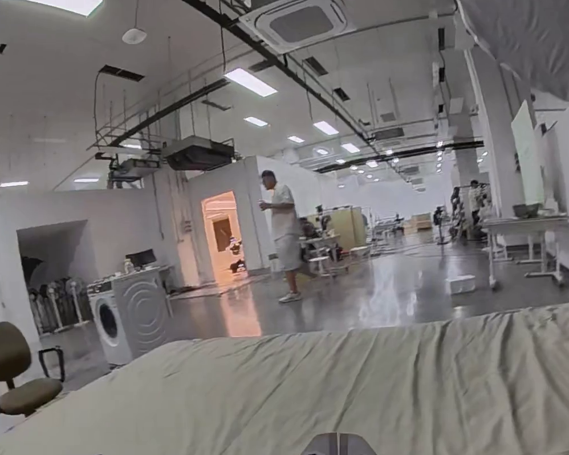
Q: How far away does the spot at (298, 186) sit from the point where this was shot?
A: 791.9 cm
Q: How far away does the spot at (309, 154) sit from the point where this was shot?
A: 816.5 cm
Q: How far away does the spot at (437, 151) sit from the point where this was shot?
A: 670.5 cm
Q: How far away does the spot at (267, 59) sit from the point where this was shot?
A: 456.2 cm
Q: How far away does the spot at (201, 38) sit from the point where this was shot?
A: 516.9 cm
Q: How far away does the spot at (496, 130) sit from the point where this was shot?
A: 480.1 cm
